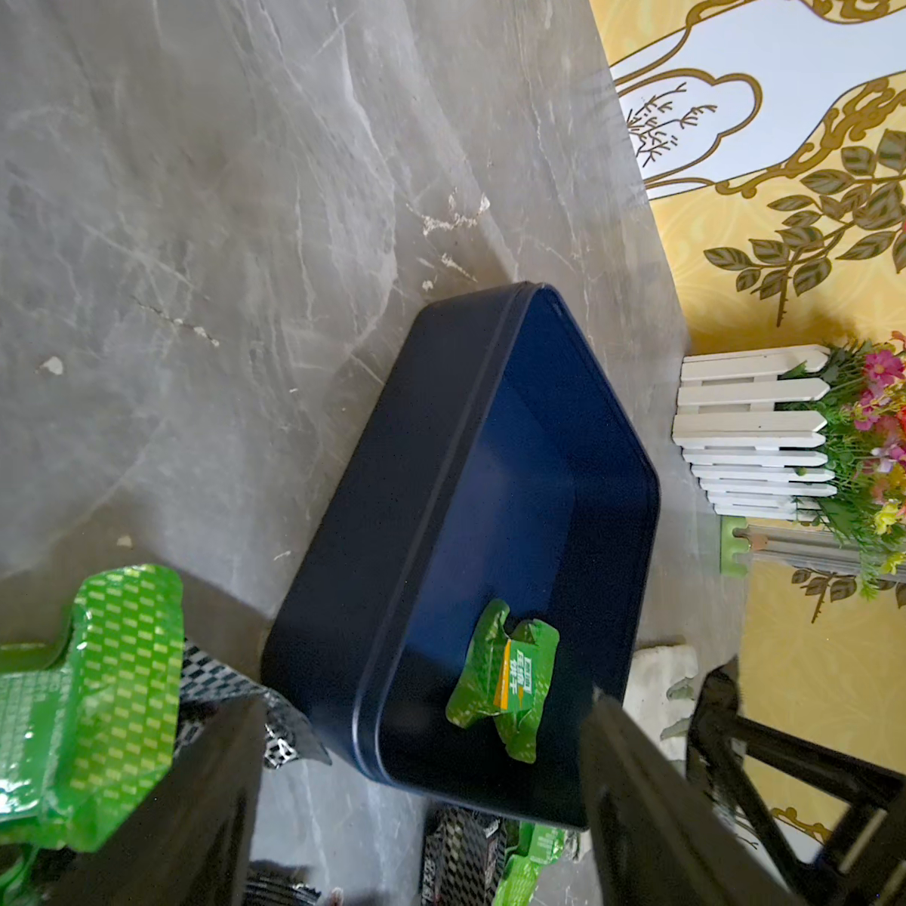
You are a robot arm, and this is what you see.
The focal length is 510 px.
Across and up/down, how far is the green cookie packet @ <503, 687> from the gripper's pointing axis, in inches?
right by 1.8; down by 5.1
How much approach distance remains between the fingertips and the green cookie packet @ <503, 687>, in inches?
4.4
